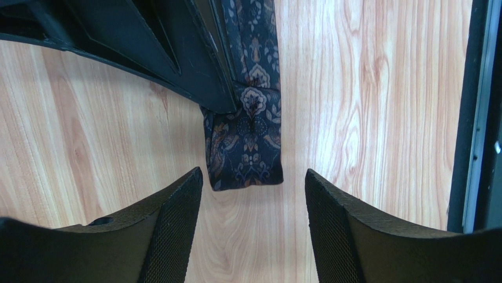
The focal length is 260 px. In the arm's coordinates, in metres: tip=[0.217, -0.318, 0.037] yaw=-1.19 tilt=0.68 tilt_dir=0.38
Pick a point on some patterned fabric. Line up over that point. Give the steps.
Patterned fabric: at (243, 133)
Going straight down, the gripper lands at: (253, 171)
Gap right in the picture: about -0.006 m
Gap up in the picture: about 0.024 m
Picture right, in the arm's axes = (cos(yaw), sin(yaw)) = (cos(-1.19), sin(-1.19)) = (0.372, -0.928)
Picture up, in the arm's axes = (-sin(yaw), cos(yaw)) = (0.928, 0.372)
Move = gap right * picture right + gap up * picture up = -0.006 * (0.372, -0.928) + 0.024 * (0.928, 0.372) = (0.020, 0.014) m
New position = tip + move = (0.217, -0.318) + (0.020, 0.014) = (0.237, -0.304) m
Distance to move = sqrt(0.020^2 + 0.014^2) = 0.024 m
Lined up before moving (within 0.02 m)? 0.024 >= 0.02, so no
